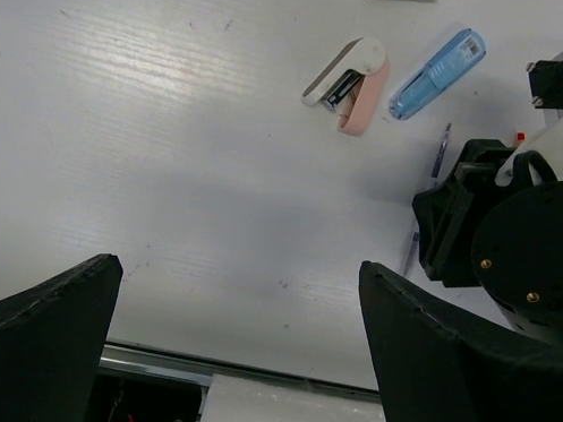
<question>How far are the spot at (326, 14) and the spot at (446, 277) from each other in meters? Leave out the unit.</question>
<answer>0.211</answer>
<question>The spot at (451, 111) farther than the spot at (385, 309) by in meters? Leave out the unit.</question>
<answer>0.252</answer>
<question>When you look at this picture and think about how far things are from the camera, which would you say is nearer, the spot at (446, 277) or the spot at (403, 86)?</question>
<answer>spot at (446, 277)</answer>
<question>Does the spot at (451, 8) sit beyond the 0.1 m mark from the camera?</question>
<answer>Yes.</answer>
